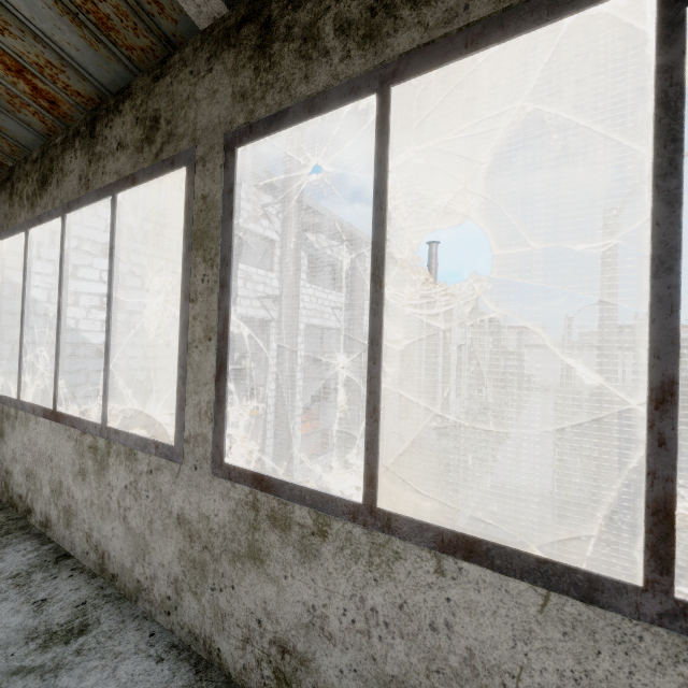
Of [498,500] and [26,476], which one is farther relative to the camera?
[498,500]

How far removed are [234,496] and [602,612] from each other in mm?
1242

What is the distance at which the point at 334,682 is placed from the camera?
3.83 ft

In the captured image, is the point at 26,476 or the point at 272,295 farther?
the point at 272,295

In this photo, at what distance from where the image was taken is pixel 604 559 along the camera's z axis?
6500 millimetres

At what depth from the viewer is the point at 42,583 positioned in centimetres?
195

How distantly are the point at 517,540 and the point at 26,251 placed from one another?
13.9 meters

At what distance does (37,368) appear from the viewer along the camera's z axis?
6008mm

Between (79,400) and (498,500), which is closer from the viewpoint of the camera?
(79,400)

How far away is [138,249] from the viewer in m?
7.41

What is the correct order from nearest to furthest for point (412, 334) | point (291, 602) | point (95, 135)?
point (291, 602) < point (95, 135) < point (412, 334)

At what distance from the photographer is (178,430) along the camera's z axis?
1664mm

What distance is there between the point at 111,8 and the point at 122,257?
649 centimetres

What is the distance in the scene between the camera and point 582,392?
54.8m

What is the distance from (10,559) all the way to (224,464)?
1873 mm

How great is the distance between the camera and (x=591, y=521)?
669 centimetres

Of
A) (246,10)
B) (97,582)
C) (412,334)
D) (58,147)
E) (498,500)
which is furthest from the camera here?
(412,334)

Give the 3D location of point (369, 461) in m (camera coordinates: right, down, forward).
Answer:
(0.08, 0.39, 1.13)

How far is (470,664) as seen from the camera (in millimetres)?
945

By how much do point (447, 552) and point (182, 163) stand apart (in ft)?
6.56

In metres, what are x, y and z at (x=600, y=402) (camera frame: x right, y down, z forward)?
(4.96, 1.13, 6.65)

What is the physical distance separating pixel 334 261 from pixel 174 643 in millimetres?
13250

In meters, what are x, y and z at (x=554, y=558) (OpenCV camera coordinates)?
(0.53, 0.54, 0.87)
